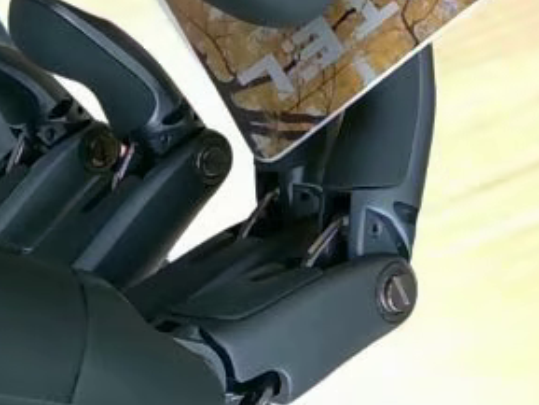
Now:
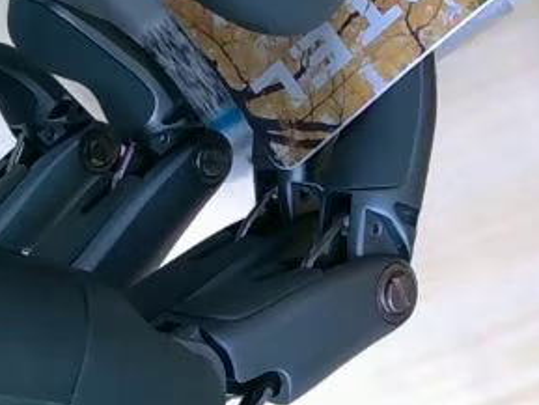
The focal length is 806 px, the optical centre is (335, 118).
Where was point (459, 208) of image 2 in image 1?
[469, 16]
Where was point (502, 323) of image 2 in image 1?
[502, 113]
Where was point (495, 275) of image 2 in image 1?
[497, 72]
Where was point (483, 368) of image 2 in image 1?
[486, 151]
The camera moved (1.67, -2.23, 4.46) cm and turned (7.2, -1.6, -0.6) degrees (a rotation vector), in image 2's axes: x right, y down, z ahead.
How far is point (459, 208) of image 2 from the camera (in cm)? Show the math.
In image 1: (469, 16)
Lens distortion: small
Corrected for the turn = (469, 16) rotated by (-7.2, 1.6, 0.6) degrees = (492, 119)
Parallax in y = 119 - 208 = -89 px
Pixels from centre = 119 - 118 = 1 px
Depth = (focal length * move down - pixels from centre * move ahead) / parallax = (806 * (-2.23) - 1 * 4.46) / (-89) = (-1797.38 - 4.46) / (-89) = -1801.84 / (-89) = 20.2 cm
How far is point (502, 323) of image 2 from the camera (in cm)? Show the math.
In image 1: (502, 113)
Lens distortion: small
Corrected for the turn = (502, 113) rotated by (-7.2, 1.6, 0.6) degrees = (526, 217)
Parallax in y = 217 - 323 = -106 px
Pixels from centre = 217 - 118 = 99 px
Depth = (focal length * move down - pixels from centre * move ahead) / parallax = (806 * (-2.23) - 99 * 4.46) / (-106) = (-1797.38 - 441.54) / (-106) = -2238.92 / (-106) = 21.1 cm
